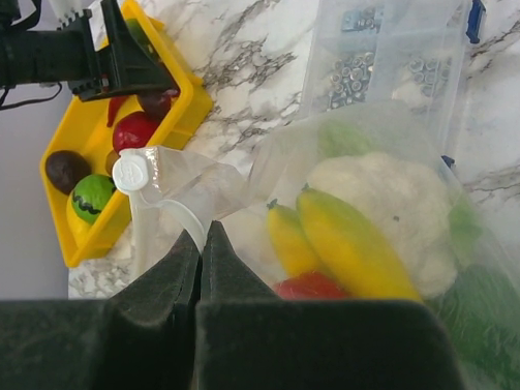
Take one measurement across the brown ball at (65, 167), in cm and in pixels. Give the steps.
True size: about 6.8 cm
Endpoints: (51, 182), (78, 155)
Size in the image = sqrt((78 - 51)^2 + (182 - 155)^2) = 38 px
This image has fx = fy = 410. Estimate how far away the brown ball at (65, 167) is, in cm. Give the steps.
Depth = focal length * true size / size in the image = 410 * 6.8 / 38 = 73.4 cm
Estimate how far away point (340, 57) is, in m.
0.408
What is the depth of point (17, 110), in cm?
82.6
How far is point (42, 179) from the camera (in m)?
0.751
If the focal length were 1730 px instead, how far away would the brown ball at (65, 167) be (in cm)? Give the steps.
Depth = focal length * true size / size in the image = 1730 * 6.8 / 38 = 309.6 cm
